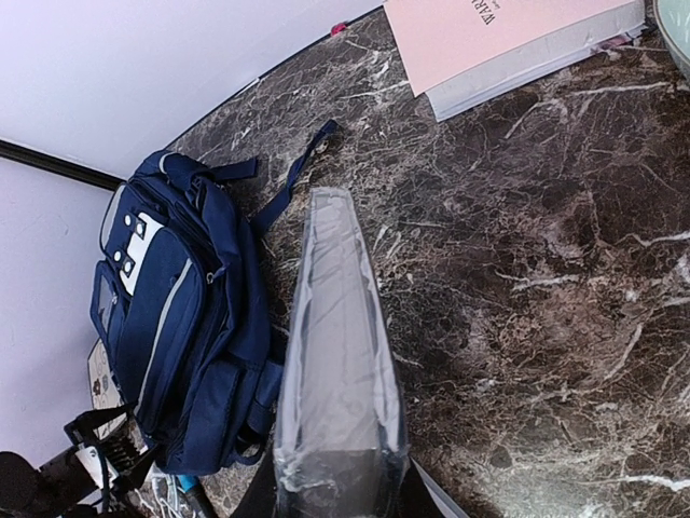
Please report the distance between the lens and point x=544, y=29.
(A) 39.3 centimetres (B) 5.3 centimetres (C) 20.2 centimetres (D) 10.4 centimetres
(C) 20.2 centimetres
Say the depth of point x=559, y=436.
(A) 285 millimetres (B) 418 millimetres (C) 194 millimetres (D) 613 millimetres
(C) 194 millimetres
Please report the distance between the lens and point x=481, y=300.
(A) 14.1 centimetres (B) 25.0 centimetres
(B) 25.0 centimetres
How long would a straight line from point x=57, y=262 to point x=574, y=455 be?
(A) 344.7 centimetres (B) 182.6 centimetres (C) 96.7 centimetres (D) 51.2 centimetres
(C) 96.7 centimetres
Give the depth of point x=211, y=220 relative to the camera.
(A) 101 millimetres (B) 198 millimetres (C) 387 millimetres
(C) 387 millimetres
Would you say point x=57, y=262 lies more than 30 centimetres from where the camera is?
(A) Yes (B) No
(A) Yes
